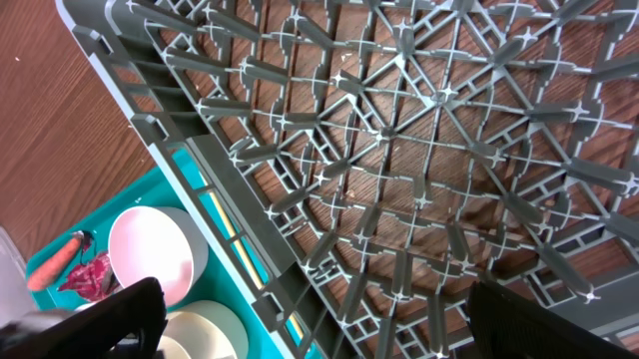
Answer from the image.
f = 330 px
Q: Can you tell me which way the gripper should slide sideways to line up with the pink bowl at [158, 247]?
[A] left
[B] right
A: A
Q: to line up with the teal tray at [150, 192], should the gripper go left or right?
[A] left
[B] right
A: A
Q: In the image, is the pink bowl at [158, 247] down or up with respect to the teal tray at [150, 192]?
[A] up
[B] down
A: B
